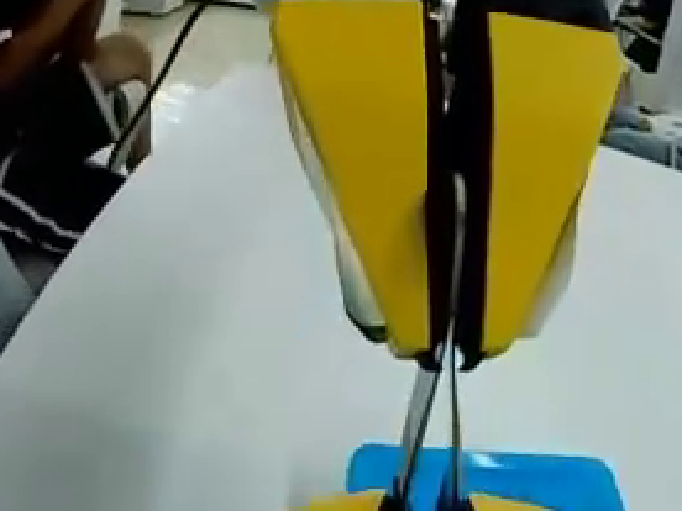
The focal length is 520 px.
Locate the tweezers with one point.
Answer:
(421, 418)

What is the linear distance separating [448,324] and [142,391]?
24.4cm

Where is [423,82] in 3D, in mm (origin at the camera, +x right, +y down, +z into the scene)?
(11, -23, 67)

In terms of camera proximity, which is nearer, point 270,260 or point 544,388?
point 544,388

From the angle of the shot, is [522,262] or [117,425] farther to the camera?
[117,425]

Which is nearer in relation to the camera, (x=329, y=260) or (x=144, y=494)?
(x=144, y=494)

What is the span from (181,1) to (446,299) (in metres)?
4.59

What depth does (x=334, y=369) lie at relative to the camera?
12.05 inches

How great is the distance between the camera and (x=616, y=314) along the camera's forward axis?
397mm

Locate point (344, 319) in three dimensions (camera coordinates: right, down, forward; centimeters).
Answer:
(0.2, 4.2, 34.2)

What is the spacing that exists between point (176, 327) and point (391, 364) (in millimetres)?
135

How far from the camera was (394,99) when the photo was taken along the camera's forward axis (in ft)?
0.22

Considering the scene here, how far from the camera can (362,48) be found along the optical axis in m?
0.07

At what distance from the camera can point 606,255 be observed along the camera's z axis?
18.75 inches

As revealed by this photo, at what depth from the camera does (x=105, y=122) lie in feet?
3.11

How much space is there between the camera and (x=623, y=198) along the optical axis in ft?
2.00

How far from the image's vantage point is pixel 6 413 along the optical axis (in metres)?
0.23

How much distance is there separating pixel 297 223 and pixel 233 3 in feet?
14.29
